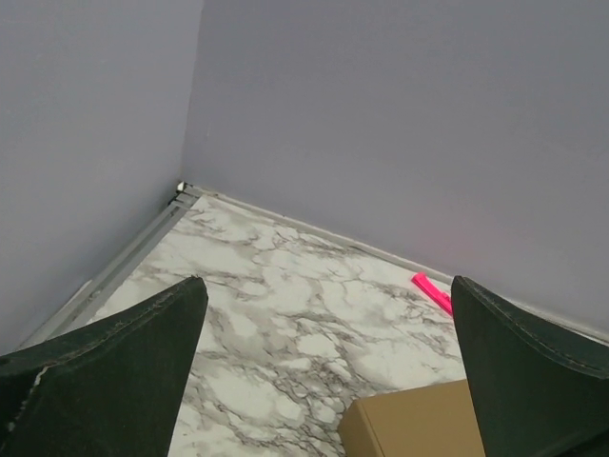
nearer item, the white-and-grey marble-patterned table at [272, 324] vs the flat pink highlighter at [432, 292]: white-and-grey marble-patterned table
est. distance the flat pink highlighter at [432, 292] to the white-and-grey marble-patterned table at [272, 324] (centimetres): 31
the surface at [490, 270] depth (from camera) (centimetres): 77
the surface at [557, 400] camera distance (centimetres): 7
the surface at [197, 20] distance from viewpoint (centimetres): 63
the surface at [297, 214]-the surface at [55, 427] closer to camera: surface at [55, 427]
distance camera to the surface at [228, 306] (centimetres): 56
